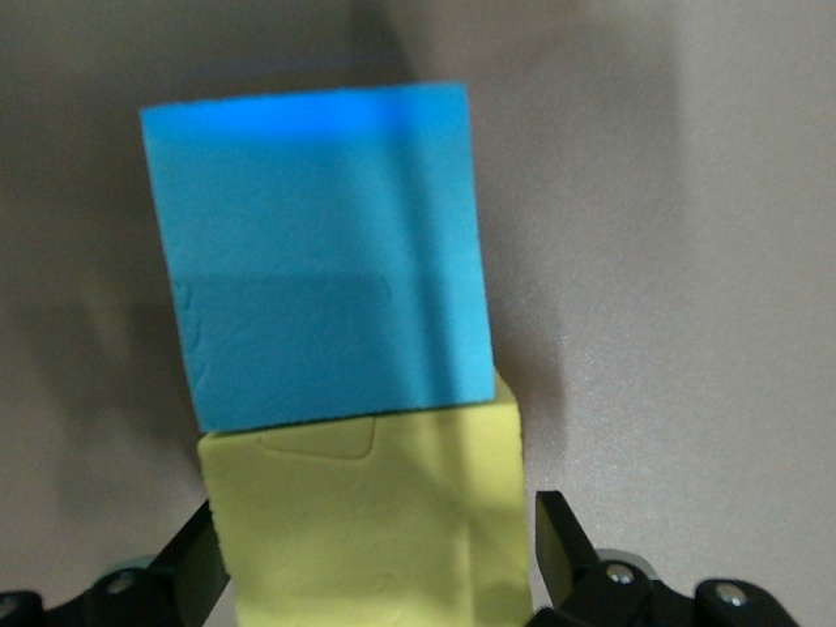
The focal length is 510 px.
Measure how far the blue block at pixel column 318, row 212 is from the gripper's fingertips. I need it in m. 0.107 m from the fingertips.
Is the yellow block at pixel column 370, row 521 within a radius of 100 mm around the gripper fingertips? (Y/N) Y
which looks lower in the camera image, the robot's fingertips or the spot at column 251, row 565 The spot at column 251, row 565 is lower in the camera image.
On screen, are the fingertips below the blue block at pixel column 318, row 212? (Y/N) Y.
